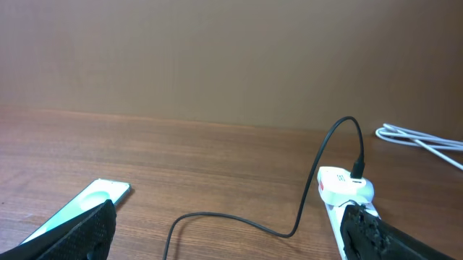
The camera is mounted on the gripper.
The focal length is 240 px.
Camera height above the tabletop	26 centimetres.
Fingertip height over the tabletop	19 centimetres.
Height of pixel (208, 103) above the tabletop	5 centimetres.
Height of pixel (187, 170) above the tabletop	0 centimetres.
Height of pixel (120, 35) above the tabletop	22 centimetres.
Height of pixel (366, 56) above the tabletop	20 centimetres.
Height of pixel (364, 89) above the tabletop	12 centimetres.
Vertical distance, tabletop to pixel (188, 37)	22 centimetres.
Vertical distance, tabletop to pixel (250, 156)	0 centimetres.
